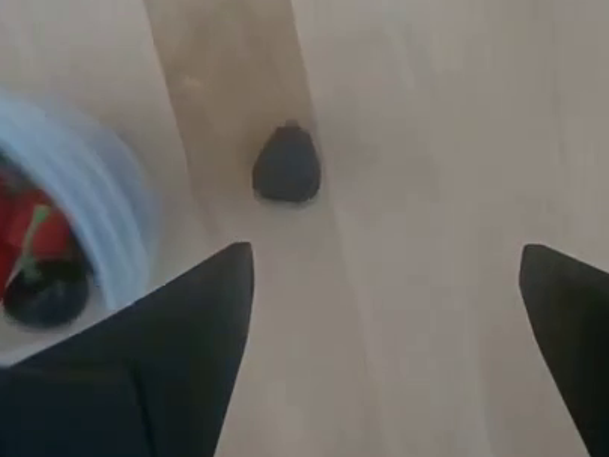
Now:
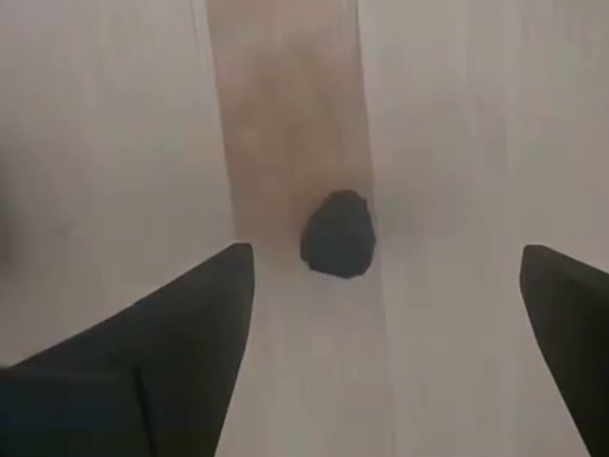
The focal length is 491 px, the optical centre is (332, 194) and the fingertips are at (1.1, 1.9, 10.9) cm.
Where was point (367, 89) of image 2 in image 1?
[298, 28]
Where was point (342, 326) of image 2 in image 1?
[300, 251]
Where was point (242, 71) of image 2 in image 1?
[177, 21]
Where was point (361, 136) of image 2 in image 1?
[298, 71]
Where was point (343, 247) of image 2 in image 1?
[292, 177]
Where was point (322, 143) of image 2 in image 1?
[262, 82]
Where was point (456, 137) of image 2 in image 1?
[386, 65]
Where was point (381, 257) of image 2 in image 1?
[329, 182]
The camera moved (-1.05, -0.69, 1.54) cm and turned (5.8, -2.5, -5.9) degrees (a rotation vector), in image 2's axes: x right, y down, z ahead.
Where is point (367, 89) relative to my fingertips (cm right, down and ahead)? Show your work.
In image 1: (298, 28)
Lens distortion: small
Corrected for the turn = (298, 28) rotated by (-5.8, 2.5, 5.9) degrees = (334, 80)
Disparity in x = 334 − 367 = -33 px
Pixels from centre = 334 − 332 = 2 px
Depth = (focal length × move right − pixels from centre × move ahead) / disparity = (491 × (-1.05) − 2 × 1.54) / (-33) = (-515.55 − 3.08) / (-33) = -518.63 / (-33) = 15.7 cm
Right of the camera = (x − centre x) × depth / focal length = (367 − 332) × 15.7 / 491 = 1.1 cm
Down from the camera = (y − centre y) × depth / focal length = (89 − 194) × 15.7 / 491 = -3.4 cm
From the fingertips = (right, down, depth) − fingertips = (1.1, -3.4, 15.7) − (1.1, 1.9, 10.9) = (0.0, -5.3, 4.8) cm
Between the fingers? no
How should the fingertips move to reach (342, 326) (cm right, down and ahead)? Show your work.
In image 1: (300, 251)
Lens distortion: small
Corrected for the turn = (300, 251) rotated by (-5.8, 2.5, 5.9) degrees = (313, 299)
Disparity in x = 313 − 342 = -29 px
Pixels from centre = 313 − 332 = -19 px
Depth = (focal length × move right − pixels from centre × move ahead) / disparity = (491 × (-1.05) − (-19) × 1.54) / (-29) = (-515.55 − (-29.26)) / (-29) = -486.29 / (-29) = 16.8 cm
Right of the camera = (x − centre x) × depth / focal length = (342 − 332) × 16.8 / 491 = 0.3 cm
Down from the camera = (y − centre y) × depth / focal length = (326 − 194) × 16.8 / 491 = 4.5 cm
From the fingertips = (right, down, depth) − fingertips = (0.3, 4.5, 16.8) − (1.1, 1.9, 10.9) = (-0.8, 2.6, 5.9) cm
Between the fingers? no
